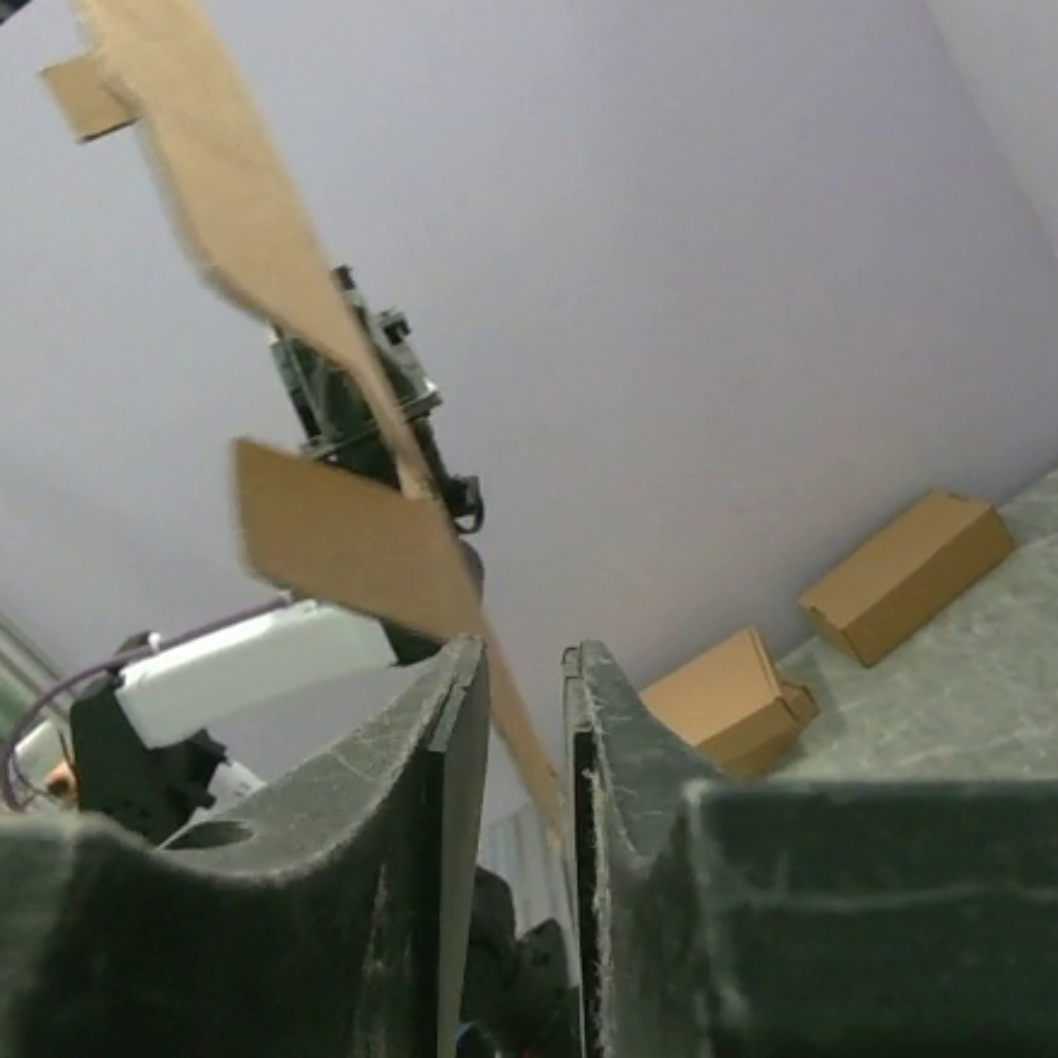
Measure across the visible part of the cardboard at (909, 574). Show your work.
Physical size ≈ 9.6 cm
Edges: (877, 535), (939, 610)
Size in pixels = √((939 − 877)² + (610 − 535)²) = 97 px
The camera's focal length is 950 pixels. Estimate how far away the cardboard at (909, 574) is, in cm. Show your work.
Depth = focal length × physical size / size in pixels = 950 × 9.6 / 97 = 94.0 cm
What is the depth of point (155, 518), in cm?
88.8
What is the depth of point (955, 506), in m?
0.902
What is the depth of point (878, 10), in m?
0.827
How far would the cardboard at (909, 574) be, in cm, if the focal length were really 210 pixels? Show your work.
Depth = focal length × physical size / size in pixels = 210 × 9.6 / 97 = 20.8 cm
